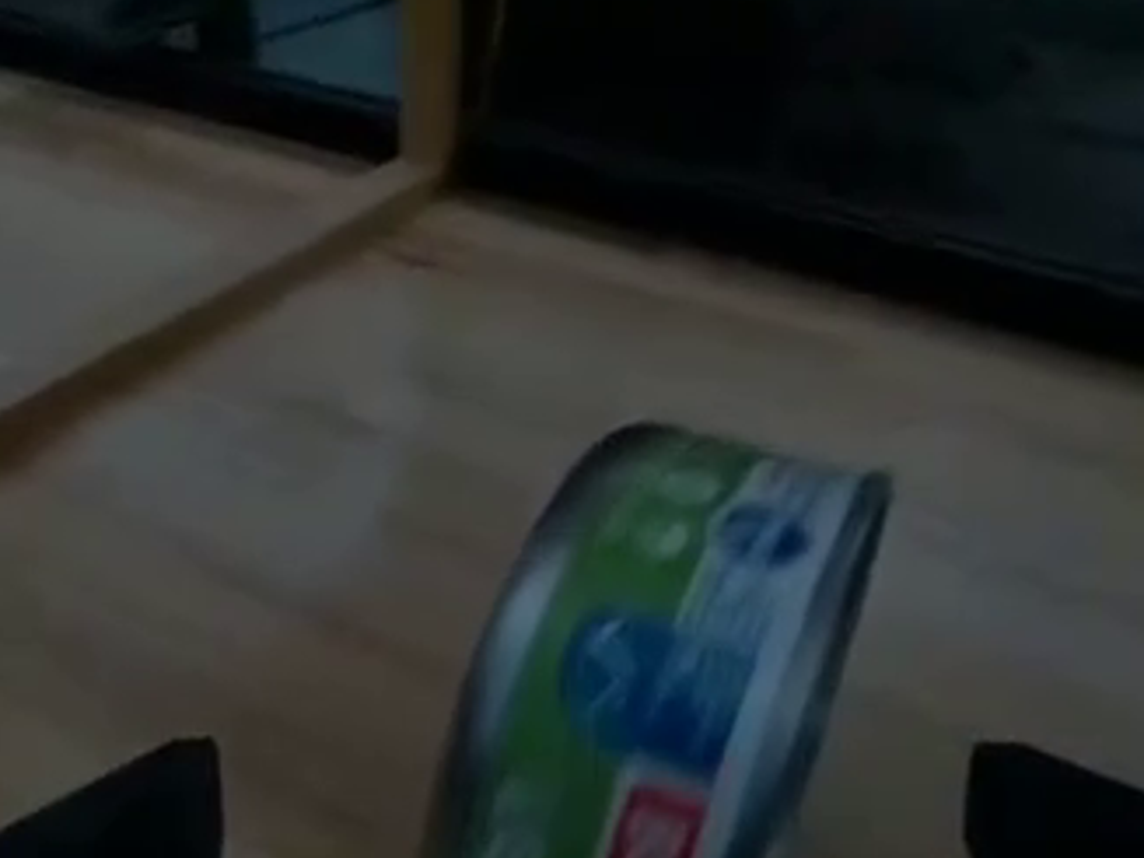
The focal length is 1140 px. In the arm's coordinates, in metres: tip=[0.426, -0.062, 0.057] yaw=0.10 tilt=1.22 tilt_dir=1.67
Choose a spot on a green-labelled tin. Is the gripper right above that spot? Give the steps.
Green-labelled tin: at (641, 758)
Where the gripper would land: (594, 841)
Error right in the picture ≈ 0.004 m
Error up in the picture ≈ 0.005 m
Picture right, in the arm's axes = (cos(yaw), sin(yaw)) = (cos(0.10), sin(0.10)) = (0.995, 0.100)
Picture up, in the arm's axes = (-sin(yaw), cos(yaw)) = (-0.100, 0.995)
Move = error right × picture right + error up × picture up = 0.004 × (0.995, 0.100) + 0.005 × (-0.100, 0.995) = (0.003, 0.005) m
Target = tip + move = (0.426, -0.062) + (0.003, 0.005) = (0.429, -0.057) m
Length of the move = √(0.003² + 0.005²) = 0.006 m
Lined up (within 0.02 m)? 0.006 < 0.02, so yes
